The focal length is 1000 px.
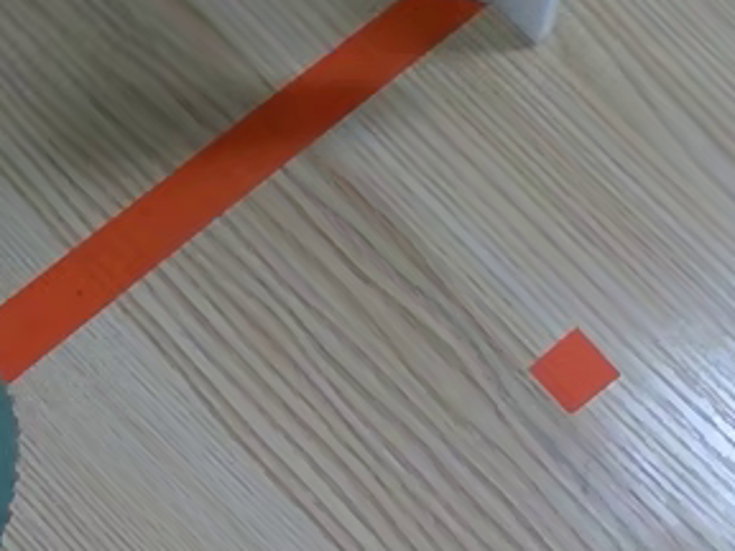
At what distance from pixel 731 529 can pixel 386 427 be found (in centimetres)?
10.4

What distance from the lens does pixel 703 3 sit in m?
0.334

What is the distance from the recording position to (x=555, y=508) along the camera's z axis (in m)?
0.278

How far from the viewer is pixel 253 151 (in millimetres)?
316

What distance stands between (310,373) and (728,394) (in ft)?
0.409

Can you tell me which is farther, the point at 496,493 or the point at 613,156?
the point at 613,156

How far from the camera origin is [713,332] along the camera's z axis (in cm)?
29.5

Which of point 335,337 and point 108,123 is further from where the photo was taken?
point 108,123

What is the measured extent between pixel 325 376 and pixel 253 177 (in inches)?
2.61

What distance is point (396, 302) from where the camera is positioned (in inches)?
11.80

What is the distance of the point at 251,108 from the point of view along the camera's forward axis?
1.055ft

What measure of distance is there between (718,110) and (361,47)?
0.117 m

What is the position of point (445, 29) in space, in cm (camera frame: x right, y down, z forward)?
(2.6, -7.9, 33.1)

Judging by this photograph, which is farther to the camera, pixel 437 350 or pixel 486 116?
pixel 486 116

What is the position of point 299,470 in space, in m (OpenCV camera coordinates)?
(-0.019, 0.055, 0.283)

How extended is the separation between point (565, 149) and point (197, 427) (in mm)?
141

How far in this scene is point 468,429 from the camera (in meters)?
0.286

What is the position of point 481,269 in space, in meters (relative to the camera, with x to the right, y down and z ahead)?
(0.035, -0.002, 0.303)

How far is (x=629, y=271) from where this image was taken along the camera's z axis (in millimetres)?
302

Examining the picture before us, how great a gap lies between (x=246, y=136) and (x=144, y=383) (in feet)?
0.271

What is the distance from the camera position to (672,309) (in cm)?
29.8
